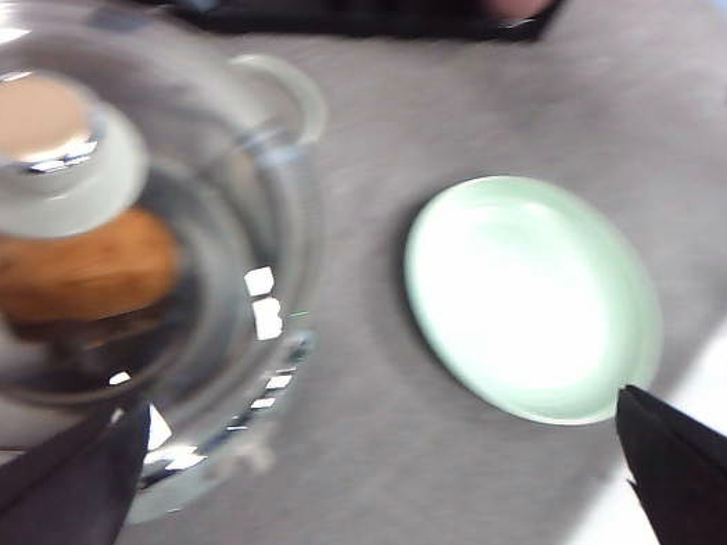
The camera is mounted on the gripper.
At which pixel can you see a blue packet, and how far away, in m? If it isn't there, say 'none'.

none

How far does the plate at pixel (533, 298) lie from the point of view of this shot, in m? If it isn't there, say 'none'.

0.500

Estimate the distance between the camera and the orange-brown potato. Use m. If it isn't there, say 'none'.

0.312

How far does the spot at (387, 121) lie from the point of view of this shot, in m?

0.542

